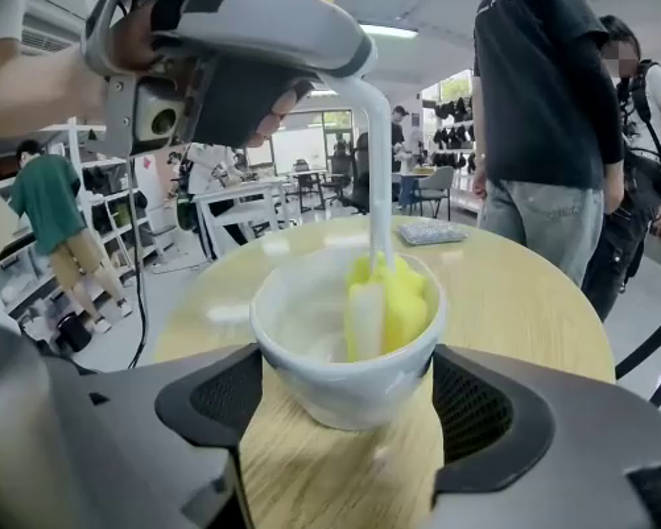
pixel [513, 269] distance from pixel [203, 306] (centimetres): 44
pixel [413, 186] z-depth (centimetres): 237
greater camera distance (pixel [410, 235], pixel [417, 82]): pixel [417, 82]
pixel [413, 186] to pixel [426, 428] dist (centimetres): 273
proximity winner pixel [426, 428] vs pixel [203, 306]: pixel [426, 428]
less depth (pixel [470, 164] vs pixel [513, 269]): pixel [513, 269]
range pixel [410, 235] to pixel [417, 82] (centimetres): 519
